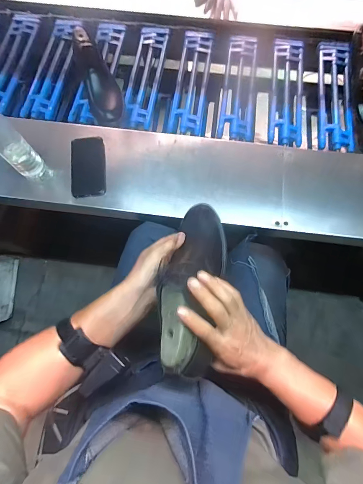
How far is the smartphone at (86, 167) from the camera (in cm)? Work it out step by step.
Opposite edges: (87, 137), (87, 197)
True size across the view ≈ 14.8 cm
Size in pixels = 197 − 137 = 60 px
Focal length ≈ 270 px
Distance = focal length × true size ÷ size in pixels = 270 × 14.8 ÷ 60 = 66.6 cm
